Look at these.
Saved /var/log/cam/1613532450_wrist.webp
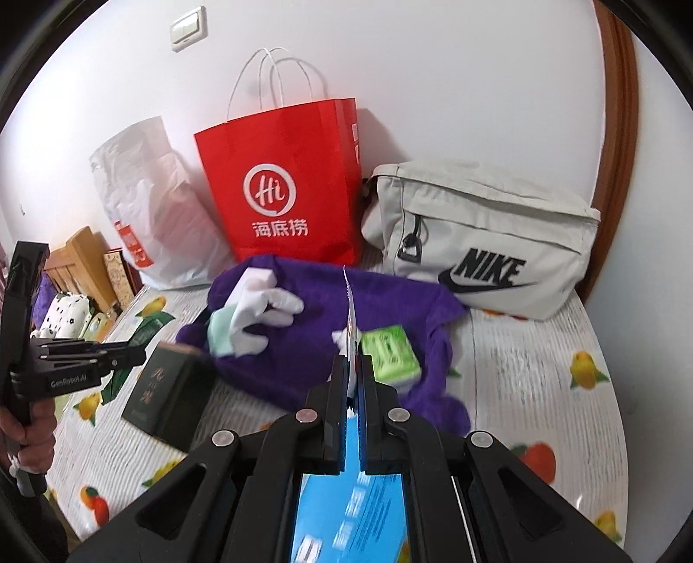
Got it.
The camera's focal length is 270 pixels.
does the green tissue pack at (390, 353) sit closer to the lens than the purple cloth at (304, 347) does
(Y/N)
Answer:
Y.
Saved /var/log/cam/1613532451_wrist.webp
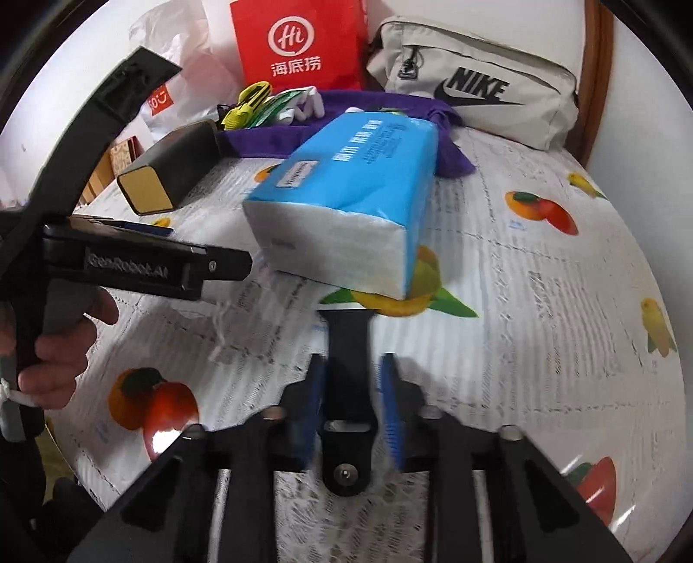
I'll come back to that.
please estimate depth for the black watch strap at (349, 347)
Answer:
13.3 centimeters.
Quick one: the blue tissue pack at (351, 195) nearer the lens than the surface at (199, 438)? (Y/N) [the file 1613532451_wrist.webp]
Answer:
N.
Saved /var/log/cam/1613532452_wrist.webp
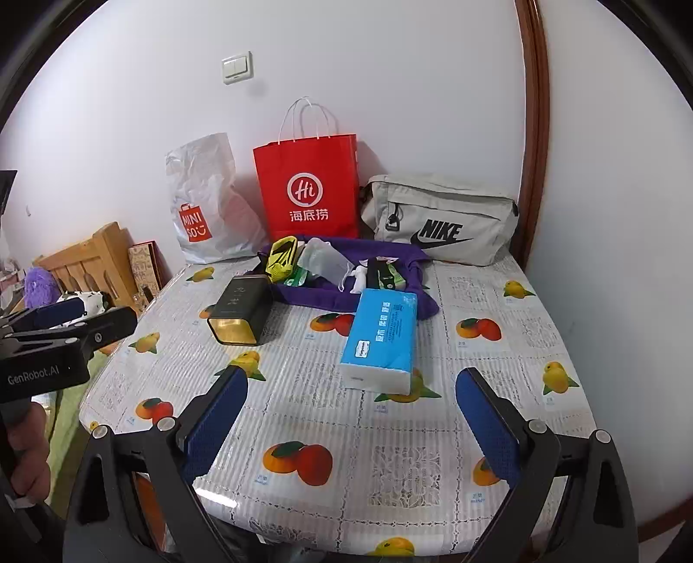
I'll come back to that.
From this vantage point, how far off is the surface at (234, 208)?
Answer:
57.7 centimeters.
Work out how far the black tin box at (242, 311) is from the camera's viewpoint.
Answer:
39.3 centimeters.
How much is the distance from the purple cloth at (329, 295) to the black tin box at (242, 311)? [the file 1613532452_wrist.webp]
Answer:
15.2 centimeters.
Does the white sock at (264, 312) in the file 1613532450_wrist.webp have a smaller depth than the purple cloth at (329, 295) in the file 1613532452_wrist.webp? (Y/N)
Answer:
Y.
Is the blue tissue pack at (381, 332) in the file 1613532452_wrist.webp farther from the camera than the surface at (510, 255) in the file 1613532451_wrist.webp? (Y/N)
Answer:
Y.
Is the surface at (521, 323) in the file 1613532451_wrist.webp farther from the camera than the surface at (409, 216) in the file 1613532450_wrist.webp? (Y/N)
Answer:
N.
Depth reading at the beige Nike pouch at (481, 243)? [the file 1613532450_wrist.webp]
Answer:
30.1 centimeters.
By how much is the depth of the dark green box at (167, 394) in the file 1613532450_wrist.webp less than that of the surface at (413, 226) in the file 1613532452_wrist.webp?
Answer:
34.2 centimeters.
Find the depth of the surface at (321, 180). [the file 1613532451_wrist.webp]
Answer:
12.5 centimeters.
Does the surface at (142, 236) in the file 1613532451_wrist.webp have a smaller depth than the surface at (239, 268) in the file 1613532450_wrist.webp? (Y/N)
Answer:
Y.
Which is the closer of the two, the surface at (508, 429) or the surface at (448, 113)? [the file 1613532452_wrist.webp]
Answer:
The surface at (508, 429).
